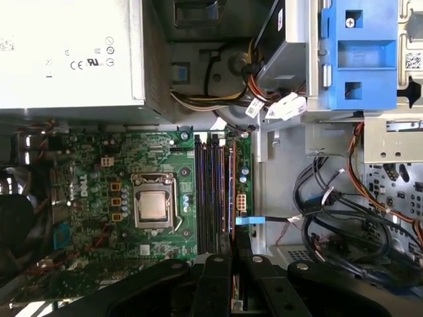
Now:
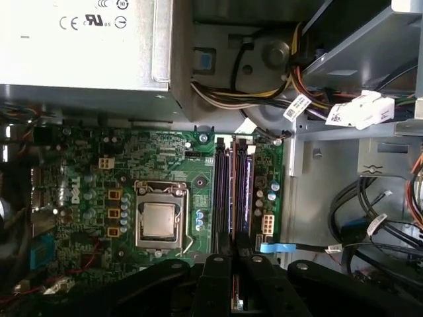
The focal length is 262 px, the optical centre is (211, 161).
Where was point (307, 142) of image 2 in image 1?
[269, 133]
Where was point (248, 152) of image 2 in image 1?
[220, 145]
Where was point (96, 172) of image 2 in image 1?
[99, 170]
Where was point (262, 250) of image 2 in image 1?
[237, 223]
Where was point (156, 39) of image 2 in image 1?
[134, 71]
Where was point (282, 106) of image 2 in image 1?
[246, 105]
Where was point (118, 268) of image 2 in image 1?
[123, 247]
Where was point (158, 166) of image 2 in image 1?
[149, 161]
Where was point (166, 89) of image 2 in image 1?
[143, 104]
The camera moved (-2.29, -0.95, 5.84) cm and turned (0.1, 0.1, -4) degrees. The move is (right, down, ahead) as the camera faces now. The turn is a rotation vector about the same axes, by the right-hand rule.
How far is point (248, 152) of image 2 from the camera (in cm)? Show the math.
In image 1: (220, 145)
Lens distortion: small
Without the rotation = (220, 145) rotated by (-0.1, -0.1, 4) degrees = (221, 146)
Parallax in x = 221 - 248 = -27 px
Pixels from centre = 221 - 211 = 10 px
Depth = (focal length * move right - pixels from centre * move ahead) / parallax = (262 * (-2.29) - 10 * 5.84) / (-27) = (-599.98 - 58.4) / (-27) = -658.38 / (-27) = 24.4 cm
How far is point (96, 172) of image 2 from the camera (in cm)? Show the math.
In image 1: (99, 170)
Lens distortion: small
Without the rotation = (99, 170) rotated by (-0.1, -0.1, 4) degrees = (98, 163)
Parallax in y = 163 - 172 = -9 px, too small to triangulate
Depth ≈ 25.2 cm
